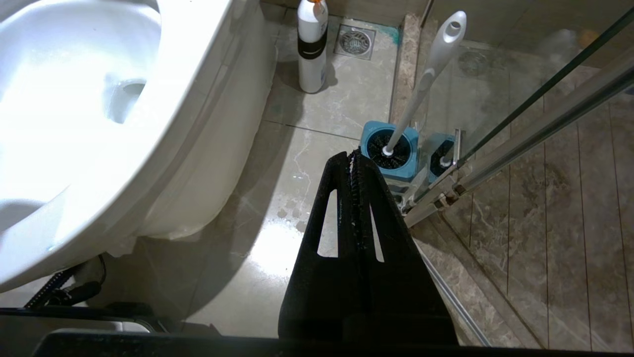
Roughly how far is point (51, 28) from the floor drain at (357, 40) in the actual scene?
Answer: Approx. 0.654m.
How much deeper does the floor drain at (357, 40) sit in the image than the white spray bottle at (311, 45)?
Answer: Approx. 0.217m.
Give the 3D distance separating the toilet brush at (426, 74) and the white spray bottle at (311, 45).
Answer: Approx. 0.342m.
